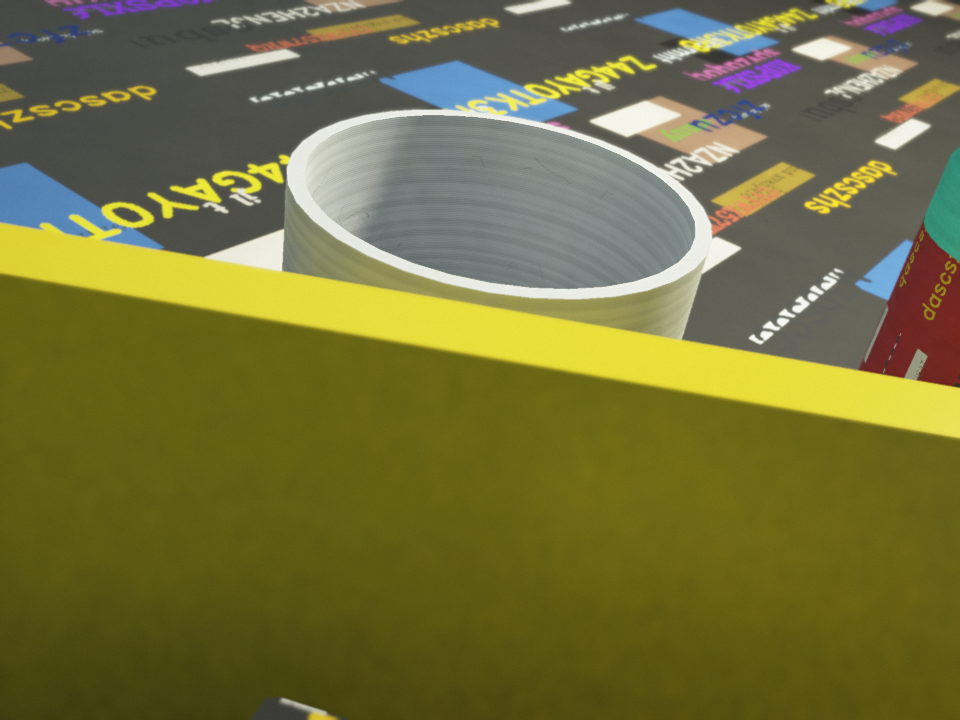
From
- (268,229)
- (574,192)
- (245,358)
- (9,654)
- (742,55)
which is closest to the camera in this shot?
(245,358)

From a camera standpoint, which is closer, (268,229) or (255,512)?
(255,512)

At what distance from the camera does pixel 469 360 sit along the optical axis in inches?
4.35

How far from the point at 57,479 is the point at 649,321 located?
0.309 feet

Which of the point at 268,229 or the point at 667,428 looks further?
the point at 268,229

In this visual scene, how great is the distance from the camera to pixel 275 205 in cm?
40.0

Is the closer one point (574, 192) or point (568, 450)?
point (568, 450)

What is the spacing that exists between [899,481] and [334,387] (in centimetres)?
6.5

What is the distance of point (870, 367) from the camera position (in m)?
0.252

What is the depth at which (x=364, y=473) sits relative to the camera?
12.0 centimetres

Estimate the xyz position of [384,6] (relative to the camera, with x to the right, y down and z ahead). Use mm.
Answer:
(-62, -230, 661)

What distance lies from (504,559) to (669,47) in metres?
0.616

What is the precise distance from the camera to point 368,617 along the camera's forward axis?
0.134 metres

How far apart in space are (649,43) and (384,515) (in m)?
0.618

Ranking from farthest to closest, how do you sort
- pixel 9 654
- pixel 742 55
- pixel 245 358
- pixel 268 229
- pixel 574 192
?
pixel 742 55 → pixel 268 229 → pixel 574 192 → pixel 9 654 → pixel 245 358

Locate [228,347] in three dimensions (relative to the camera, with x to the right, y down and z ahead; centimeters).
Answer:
(-2.8, -0.1, 11.2)

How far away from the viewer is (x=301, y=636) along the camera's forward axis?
137 mm

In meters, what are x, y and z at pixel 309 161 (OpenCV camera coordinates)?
(-0.032, -0.037, 0.189)

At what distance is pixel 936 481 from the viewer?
4.49 inches

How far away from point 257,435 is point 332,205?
98mm

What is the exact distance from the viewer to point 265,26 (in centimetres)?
58.8

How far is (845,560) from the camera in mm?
122

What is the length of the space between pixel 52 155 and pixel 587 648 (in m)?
0.352
